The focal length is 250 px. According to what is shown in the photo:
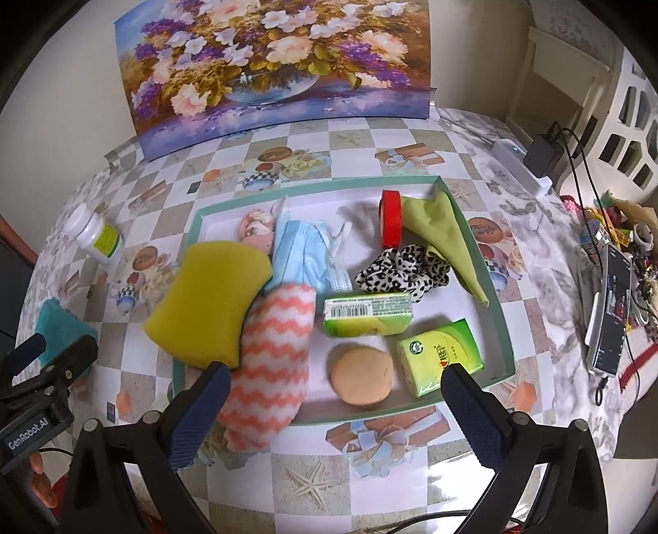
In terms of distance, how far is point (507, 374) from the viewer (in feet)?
0.559

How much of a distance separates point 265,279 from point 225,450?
0.159 meters

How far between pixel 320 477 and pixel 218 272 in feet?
0.598

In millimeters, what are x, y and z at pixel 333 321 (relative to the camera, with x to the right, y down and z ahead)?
(0, 22, 174)

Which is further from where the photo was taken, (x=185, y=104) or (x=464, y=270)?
(x=185, y=104)

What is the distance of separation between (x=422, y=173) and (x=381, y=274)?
0.640ft

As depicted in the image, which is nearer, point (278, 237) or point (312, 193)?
point (278, 237)

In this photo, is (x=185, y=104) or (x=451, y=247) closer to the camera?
(x=451, y=247)

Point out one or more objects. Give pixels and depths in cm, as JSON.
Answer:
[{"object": "striped cloth", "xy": [274, 355], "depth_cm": 15.5}]

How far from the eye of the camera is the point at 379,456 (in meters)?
0.172

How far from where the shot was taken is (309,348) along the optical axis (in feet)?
0.698

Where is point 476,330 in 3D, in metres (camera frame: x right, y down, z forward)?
(0.135, 0.039, 0.208)

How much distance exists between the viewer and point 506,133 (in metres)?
0.358

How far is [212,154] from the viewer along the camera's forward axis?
357 mm

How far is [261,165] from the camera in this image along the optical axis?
32.4 cm

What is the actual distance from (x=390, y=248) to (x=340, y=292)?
0.065m

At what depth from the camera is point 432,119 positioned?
36.2 centimetres

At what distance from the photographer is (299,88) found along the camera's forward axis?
1.067ft
